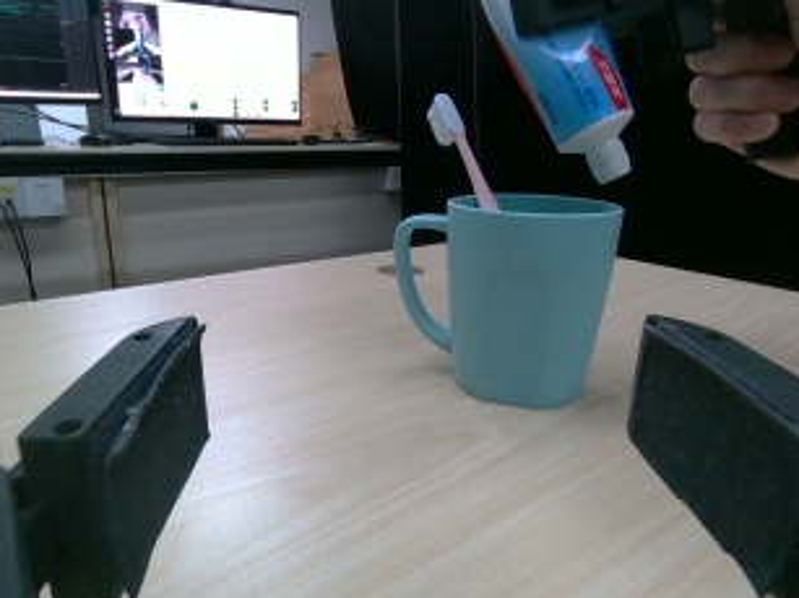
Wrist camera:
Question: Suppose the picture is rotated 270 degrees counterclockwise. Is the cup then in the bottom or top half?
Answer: bottom

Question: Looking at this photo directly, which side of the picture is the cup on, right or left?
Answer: right

